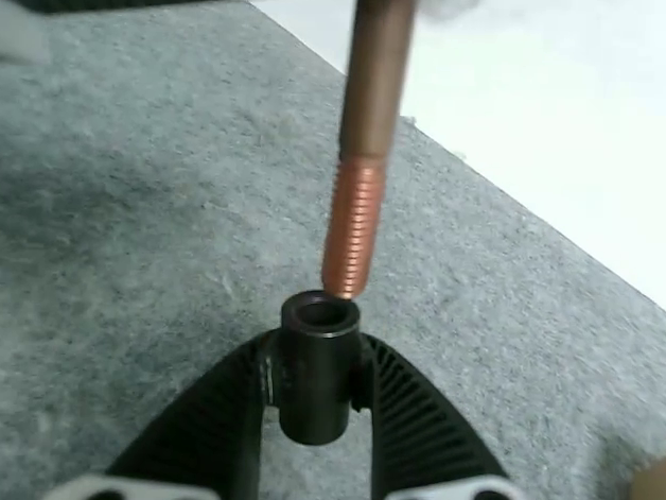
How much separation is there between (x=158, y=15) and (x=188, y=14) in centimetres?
3.2

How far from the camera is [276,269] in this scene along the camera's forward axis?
10.29 inches

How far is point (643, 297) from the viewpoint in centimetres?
38.7

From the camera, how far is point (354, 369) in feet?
0.385

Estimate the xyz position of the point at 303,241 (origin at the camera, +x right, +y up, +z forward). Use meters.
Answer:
(-0.017, 0.005, 0.286)

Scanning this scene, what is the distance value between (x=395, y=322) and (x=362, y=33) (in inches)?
7.99

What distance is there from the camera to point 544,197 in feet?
1.358

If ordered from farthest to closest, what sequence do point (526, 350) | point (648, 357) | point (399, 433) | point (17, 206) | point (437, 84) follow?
point (437, 84)
point (648, 357)
point (526, 350)
point (17, 206)
point (399, 433)

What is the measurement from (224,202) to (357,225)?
0.208 meters

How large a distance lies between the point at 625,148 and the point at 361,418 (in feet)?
0.992

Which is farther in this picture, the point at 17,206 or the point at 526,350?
the point at 526,350

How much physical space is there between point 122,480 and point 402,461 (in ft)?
0.148

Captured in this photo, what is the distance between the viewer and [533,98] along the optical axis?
39.1 centimetres

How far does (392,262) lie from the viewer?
30.3 cm

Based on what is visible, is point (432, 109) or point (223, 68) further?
point (432, 109)

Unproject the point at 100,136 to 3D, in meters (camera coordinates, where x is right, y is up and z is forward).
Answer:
(-0.137, 0.067, 0.287)

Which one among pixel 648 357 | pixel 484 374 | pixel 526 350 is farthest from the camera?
pixel 648 357

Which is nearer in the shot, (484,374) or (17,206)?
(17,206)

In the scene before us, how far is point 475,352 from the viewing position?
272 mm

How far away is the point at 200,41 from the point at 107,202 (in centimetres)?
23.0

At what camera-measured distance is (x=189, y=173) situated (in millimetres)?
292

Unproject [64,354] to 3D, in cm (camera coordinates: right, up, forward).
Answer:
(-10.4, -4.0, 18.9)

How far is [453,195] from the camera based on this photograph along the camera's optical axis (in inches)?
15.46
